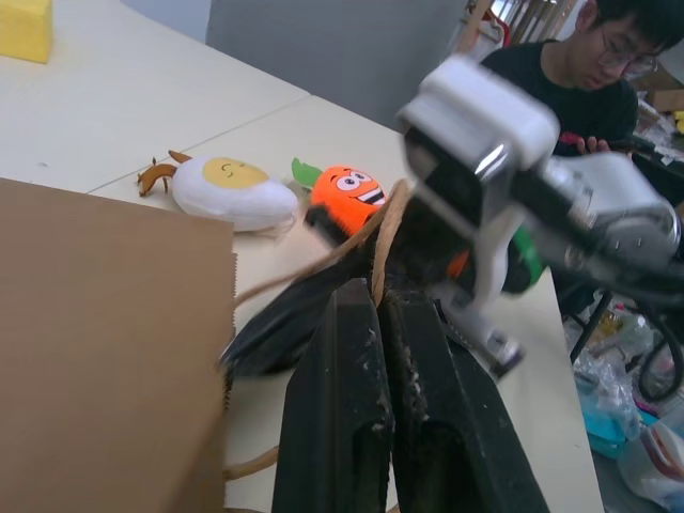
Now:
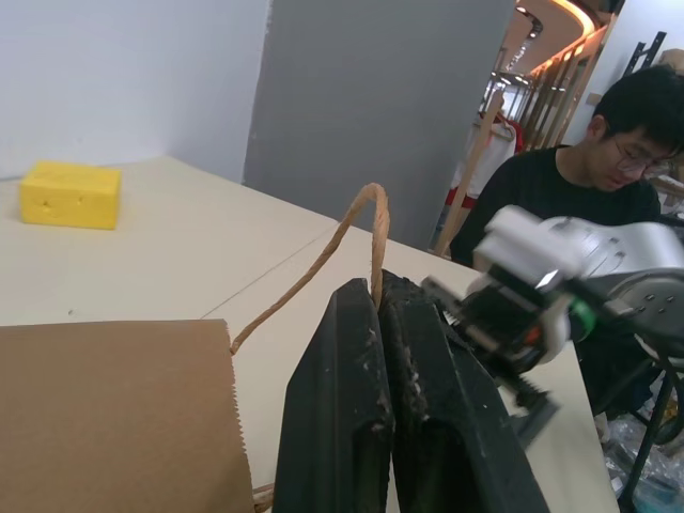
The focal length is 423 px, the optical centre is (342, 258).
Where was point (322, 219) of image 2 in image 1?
[290, 89]
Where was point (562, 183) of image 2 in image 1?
[546, 83]
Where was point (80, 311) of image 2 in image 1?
[4, 139]
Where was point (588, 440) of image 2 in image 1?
[545, 314]
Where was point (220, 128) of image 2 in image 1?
out of view
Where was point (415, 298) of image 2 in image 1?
on the gripper
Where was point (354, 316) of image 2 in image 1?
on the gripper
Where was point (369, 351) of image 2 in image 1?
on the gripper
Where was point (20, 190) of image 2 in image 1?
out of view
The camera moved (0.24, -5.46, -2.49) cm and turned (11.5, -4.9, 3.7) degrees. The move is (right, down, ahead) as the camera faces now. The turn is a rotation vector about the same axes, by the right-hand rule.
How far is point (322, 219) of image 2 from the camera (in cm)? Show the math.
In image 1: (290, 89)
Lens distortion: small
With the camera's turn undone = (290, 89) rotated by (-11.5, 4.9, -3.7) degrees = (321, 184)
Disparity in y = 184 - 219 = -35 px
Pixels from centre = 184 - 258 = -74 px
Depth = (focal length * move down - pixels from centre * move ahead) / disparity = (423 * (-5.46) - (-74) * (-2.49)) / (-35) = (-2309.58 - 184.26) / (-35) = -2493.84 / (-35) = 71.3 cm
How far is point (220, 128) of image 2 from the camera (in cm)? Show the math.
In image 1: out of view, so can't triangulate
Depth: about 89.2 cm
